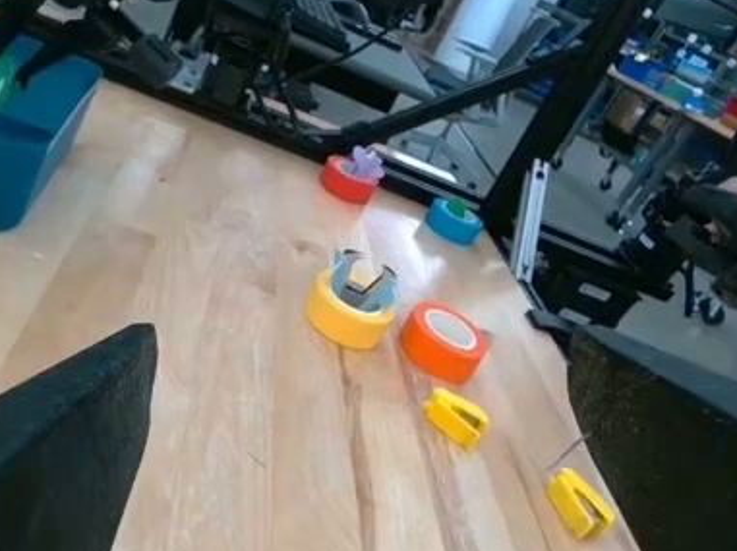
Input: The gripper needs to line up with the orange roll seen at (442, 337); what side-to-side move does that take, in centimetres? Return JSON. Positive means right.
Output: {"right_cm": 9.1}
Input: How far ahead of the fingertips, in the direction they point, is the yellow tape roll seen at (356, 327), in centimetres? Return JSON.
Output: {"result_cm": 28.5}
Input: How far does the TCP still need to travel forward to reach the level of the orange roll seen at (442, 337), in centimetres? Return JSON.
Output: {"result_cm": 29.9}
